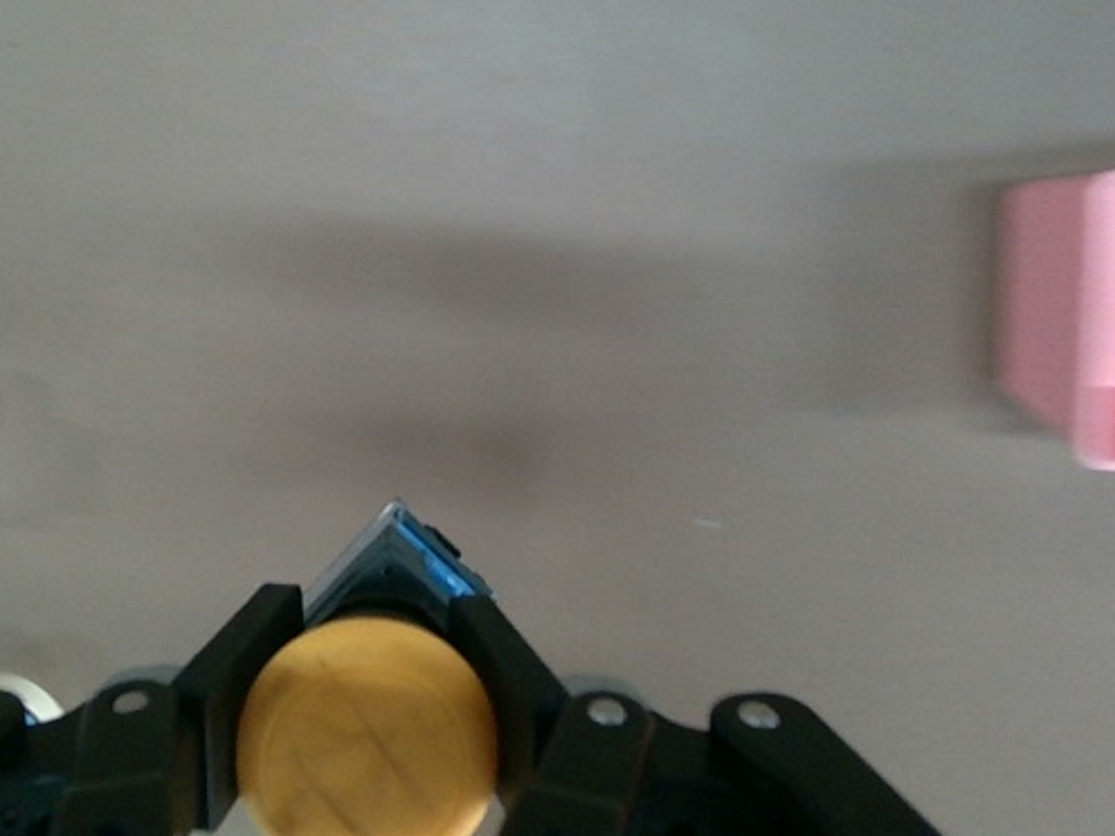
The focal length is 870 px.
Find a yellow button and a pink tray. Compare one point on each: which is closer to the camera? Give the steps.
Yellow button: pixel (367, 724), depth ≈ 12.4 cm
Pink tray: pixel (1075, 246), depth ≈ 31.6 cm
Compare the depths: 12.4 < 31.6
Closer: yellow button
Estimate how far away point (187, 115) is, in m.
0.381
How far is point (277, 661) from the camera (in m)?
0.130
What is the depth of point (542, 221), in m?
0.379
